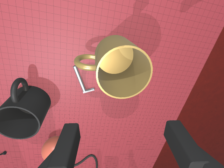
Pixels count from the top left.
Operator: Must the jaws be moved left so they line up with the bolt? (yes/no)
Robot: Yes
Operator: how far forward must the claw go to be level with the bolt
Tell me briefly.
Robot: Still 7.4 inches.
